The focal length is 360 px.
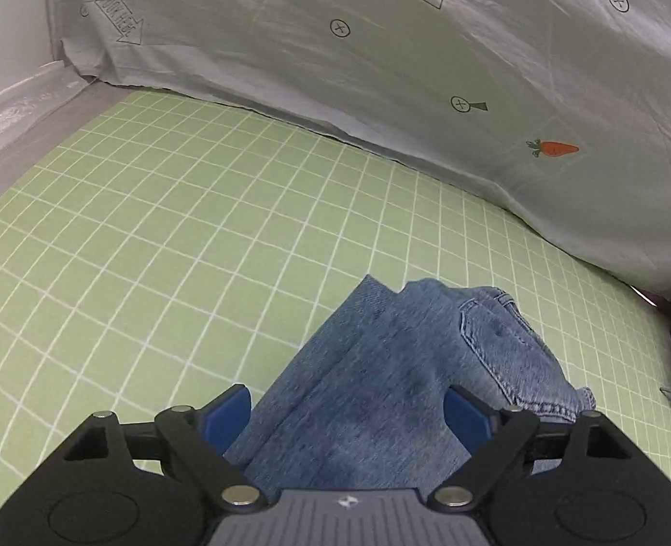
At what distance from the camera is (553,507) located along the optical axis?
4.6cm

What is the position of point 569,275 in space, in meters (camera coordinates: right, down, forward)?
(0.362, -0.004, 0.475)

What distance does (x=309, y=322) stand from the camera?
295 millimetres

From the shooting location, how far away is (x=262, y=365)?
0.854ft

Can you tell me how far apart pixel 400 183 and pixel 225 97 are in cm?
29.7

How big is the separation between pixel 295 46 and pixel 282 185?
0.716 feet

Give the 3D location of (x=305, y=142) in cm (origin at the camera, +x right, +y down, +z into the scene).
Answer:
(-4.1, -18.0, 47.4)

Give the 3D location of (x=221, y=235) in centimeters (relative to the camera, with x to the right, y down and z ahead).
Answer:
(-10.7, -3.7, 32.9)

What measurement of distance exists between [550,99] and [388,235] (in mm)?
270

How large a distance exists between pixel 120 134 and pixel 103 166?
76 mm

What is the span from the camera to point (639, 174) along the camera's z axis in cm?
35.8

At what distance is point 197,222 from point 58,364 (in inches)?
7.29

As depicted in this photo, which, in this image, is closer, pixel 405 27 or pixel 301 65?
pixel 405 27

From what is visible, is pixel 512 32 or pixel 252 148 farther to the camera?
pixel 252 148

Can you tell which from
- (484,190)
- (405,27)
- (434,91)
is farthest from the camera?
(484,190)

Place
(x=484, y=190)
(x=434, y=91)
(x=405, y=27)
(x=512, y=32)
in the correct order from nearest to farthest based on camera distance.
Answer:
(x=512, y=32), (x=405, y=27), (x=434, y=91), (x=484, y=190)

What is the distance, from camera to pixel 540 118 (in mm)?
371

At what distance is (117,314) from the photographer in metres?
0.249

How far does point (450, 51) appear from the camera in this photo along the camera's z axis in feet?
1.168

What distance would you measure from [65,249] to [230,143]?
0.798 feet

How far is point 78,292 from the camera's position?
0.248m

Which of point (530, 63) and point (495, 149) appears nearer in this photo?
point (530, 63)

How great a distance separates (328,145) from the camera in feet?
1.588
